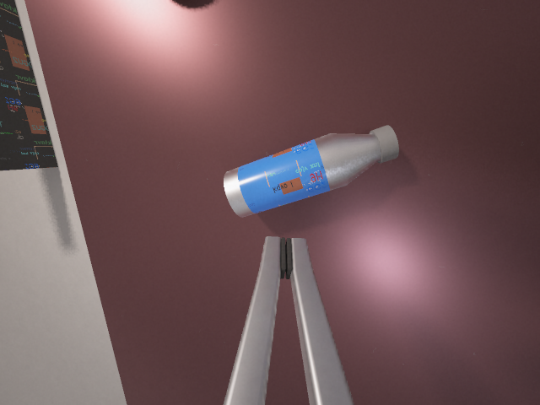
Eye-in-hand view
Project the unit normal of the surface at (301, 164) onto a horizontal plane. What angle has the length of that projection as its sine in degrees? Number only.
20
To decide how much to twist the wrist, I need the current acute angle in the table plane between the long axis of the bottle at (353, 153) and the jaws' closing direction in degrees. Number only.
23
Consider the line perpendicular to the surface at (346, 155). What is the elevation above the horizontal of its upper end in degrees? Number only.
67
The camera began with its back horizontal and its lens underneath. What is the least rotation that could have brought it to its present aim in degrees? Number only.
17
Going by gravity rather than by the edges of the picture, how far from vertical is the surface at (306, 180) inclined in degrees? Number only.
76
